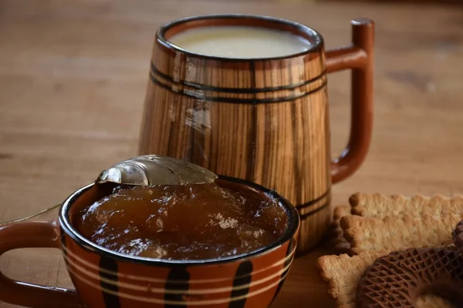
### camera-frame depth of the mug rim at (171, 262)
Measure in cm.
The depth is 40.8cm.

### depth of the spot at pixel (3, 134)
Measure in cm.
The depth is 66.7cm.

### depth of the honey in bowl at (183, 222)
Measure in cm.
The depth is 44.2cm.

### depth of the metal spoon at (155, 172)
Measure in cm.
The depth is 46.6cm.

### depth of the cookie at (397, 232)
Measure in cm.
The depth is 51.1cm.

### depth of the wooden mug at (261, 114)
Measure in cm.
The depth is 49.9cm.

